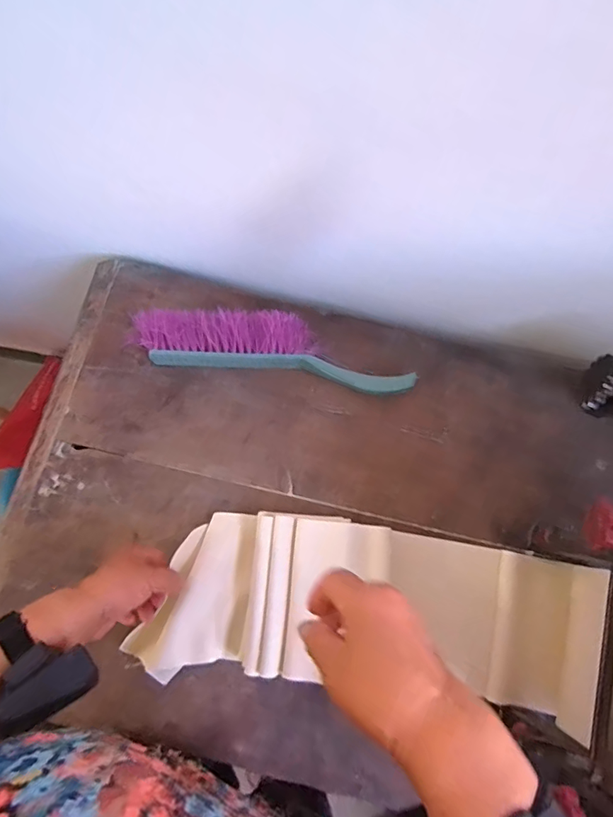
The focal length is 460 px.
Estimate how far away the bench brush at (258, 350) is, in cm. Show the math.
Edge pixels: (132, 336), (414, 373)
True size across the view ~ 36.3 cm
Apparent size = sqrt((414 - 132)**2 + (373 - 336)**2) = 284 px
Distance from the camera = focal length * true size / apparent size = 460 * 36.3 / 284 = 58.8 cm
